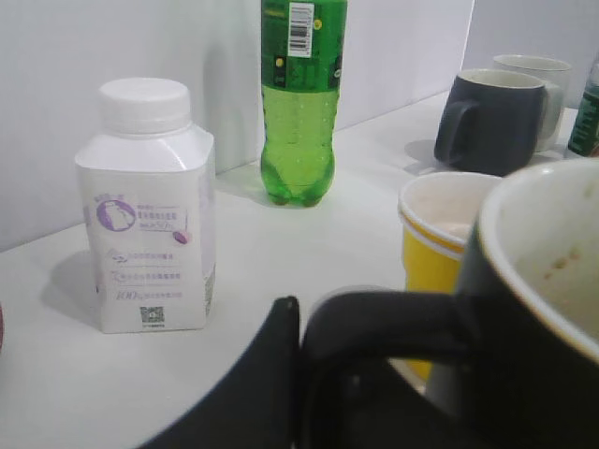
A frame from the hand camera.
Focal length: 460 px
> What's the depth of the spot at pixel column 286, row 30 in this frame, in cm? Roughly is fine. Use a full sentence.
Seen from the camera, the spot at pixel column 286, row 30 lies at a depth of 30 centimetres.
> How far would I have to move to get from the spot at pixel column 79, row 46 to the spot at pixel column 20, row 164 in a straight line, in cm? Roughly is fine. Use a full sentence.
In the real scene, the spot at pixel column 79, row 46 and the spot at pixel column 20, row 164 are separated by 9 centimetres, point to point.
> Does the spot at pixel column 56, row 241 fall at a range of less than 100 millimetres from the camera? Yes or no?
no
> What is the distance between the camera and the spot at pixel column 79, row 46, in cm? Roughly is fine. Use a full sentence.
The distance from the camera to the spot at pixel column 79, row 46 is 30 centimetres.
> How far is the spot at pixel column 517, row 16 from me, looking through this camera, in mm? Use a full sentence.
Measured from the camera, the spot at pixel column 517, row 16 is 701 millimetres away.
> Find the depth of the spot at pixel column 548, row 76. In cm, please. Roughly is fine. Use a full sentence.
The spot at pixel column 548, row 76 has a depth from the camera of 47 centimetres.
